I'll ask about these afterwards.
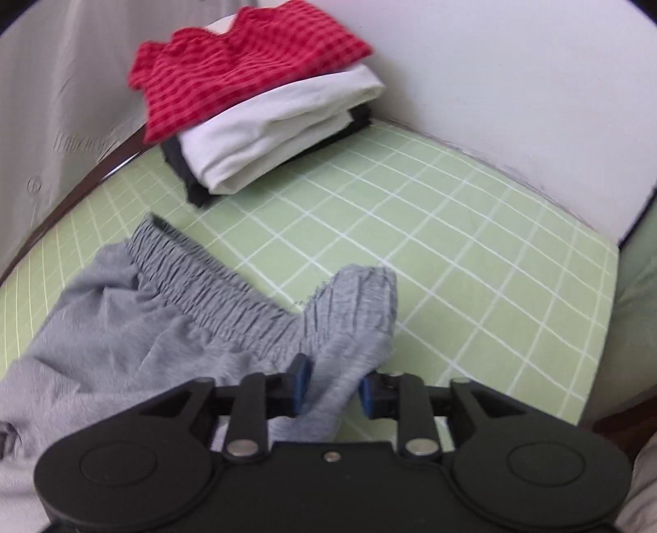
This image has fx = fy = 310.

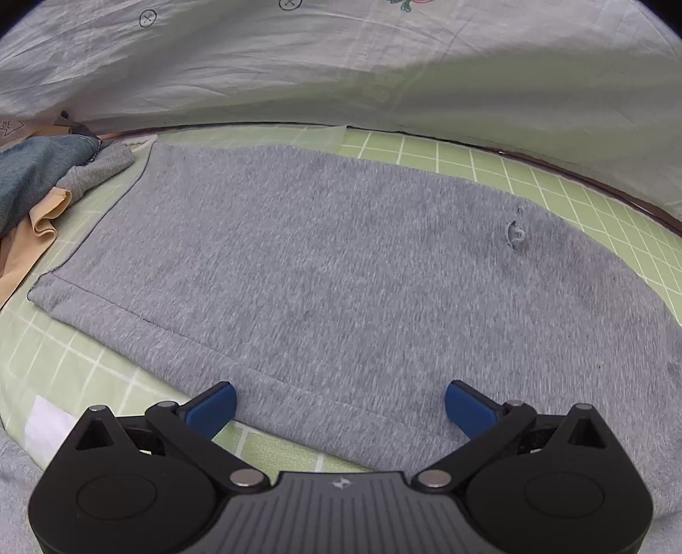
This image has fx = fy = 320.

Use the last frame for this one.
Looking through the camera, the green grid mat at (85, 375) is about 15 centimeters away.
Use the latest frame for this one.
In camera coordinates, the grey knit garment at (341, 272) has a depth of 20 centimeters.
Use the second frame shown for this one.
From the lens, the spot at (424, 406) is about 15 centimeters away.
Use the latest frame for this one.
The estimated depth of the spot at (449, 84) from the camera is 26 centimeters.
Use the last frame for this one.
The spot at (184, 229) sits 23 centimeters from the camera.
